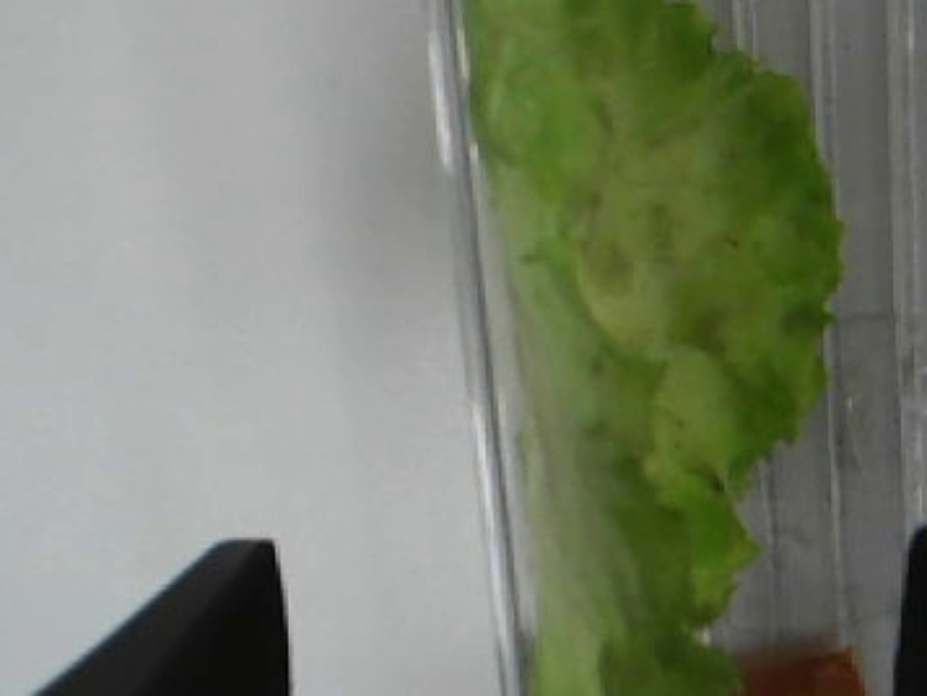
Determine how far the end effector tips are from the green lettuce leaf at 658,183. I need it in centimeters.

Around 7.5 cm.

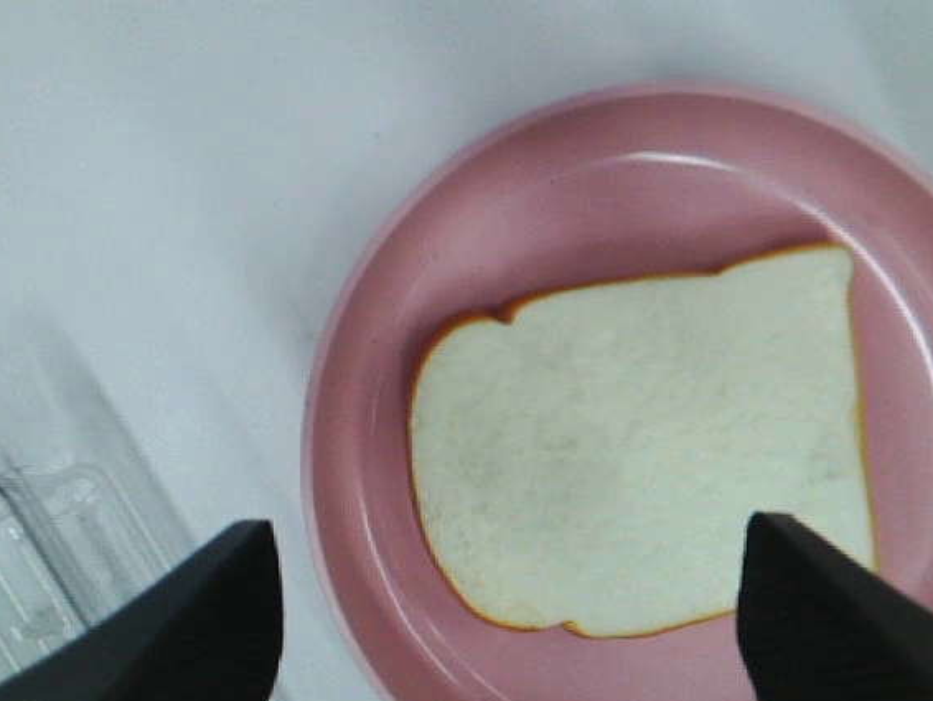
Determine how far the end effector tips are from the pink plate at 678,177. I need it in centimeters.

Around 15.6 cm.

